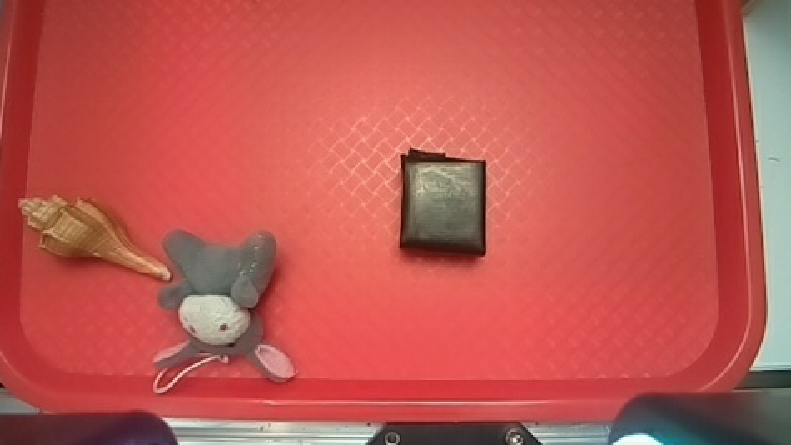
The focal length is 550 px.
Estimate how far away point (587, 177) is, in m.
0.299
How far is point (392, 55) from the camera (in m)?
0.311
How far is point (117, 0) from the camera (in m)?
0.322
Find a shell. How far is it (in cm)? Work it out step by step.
Location: (85, 229)
Edge pixels: (90, 257), (101, 210)
Size in pixels = √((101 − 90)² + (257 − 210)²) = 48 px
Real size ≈ 2.6 cm
Depth = focal length × real size / size in pixels = 550 × 2.6 / 48 = 29.8 cm
